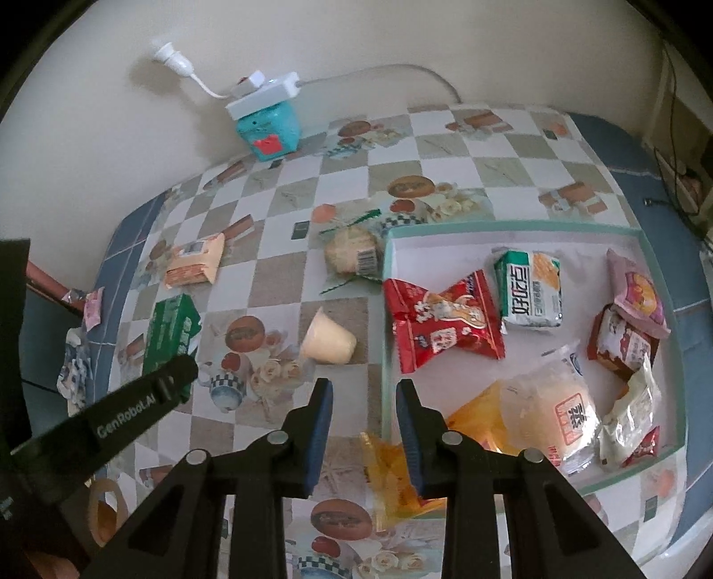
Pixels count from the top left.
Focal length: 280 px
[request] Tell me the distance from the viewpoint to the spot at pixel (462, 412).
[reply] 6.3 inches, roughly.
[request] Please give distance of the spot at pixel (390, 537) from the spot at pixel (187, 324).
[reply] About 9.0 inches, straight-line.
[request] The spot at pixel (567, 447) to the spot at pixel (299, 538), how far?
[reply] 9.1 inches
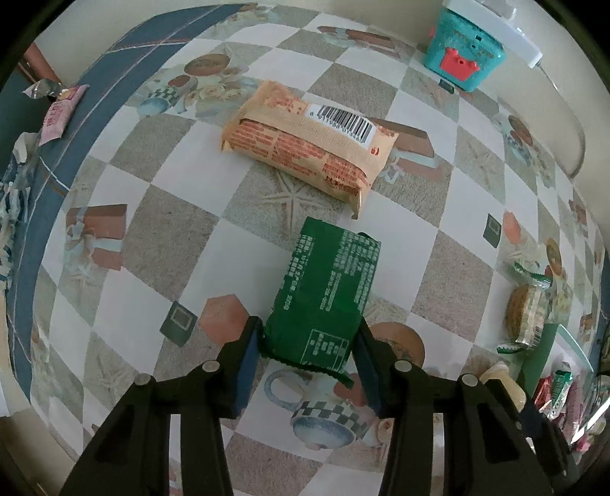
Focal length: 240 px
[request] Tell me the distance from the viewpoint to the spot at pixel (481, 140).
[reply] 6.5 inches, roughly.
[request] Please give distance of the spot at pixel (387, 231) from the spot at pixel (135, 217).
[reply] About 7.1 inches, straight-line.
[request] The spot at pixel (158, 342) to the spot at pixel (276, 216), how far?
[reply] 4.5 inches
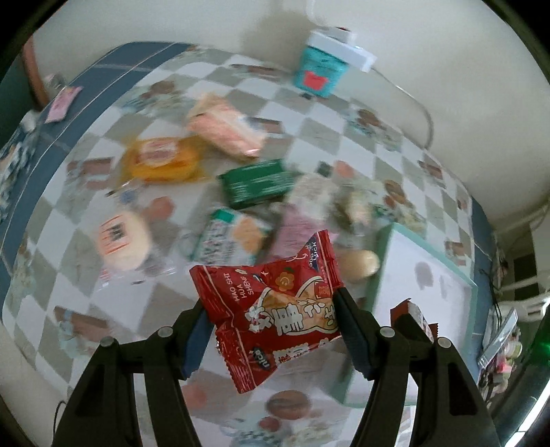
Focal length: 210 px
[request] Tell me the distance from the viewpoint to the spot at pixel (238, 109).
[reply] 11.0 inches, roughly.
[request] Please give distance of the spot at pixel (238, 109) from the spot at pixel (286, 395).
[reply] About 15.2 inches, straight-line.
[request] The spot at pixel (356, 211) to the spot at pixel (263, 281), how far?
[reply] 7.3 inches
